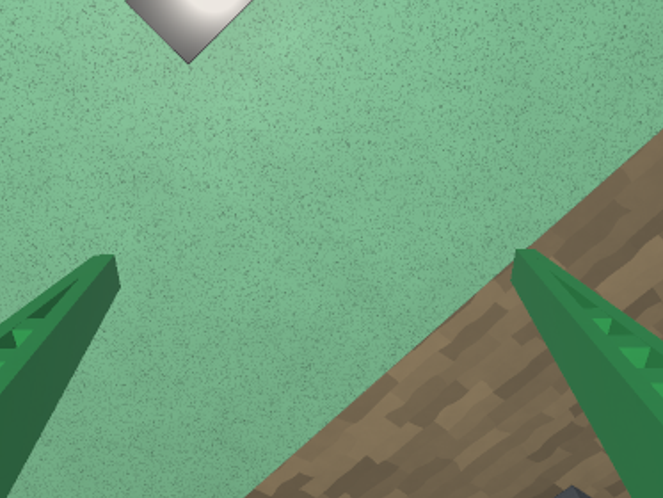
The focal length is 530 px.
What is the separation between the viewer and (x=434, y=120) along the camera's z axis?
1.293 feet

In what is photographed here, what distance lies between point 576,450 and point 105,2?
1751 mm

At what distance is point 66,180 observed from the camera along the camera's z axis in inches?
15.70

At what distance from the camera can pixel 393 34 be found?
1.185 feet

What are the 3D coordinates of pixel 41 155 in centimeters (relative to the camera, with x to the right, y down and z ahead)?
(-21.3, -6.9, 38.8)

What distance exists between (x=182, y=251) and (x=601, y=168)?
349 mm

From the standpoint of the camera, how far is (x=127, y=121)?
38.0 cm

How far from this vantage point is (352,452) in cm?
156.5

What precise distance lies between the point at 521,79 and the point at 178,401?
0.42 m

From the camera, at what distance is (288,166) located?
405 millimetres

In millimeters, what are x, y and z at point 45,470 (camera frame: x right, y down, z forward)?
(-288, 222, 551)

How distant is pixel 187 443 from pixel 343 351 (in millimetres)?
191

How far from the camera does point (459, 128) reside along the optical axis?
15.71 inches

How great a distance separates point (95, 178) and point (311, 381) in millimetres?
268

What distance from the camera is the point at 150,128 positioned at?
0.38 m

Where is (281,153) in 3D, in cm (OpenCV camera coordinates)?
(-3.8, -7.3, 40.0)

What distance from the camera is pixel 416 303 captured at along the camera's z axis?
47.9 centimetres
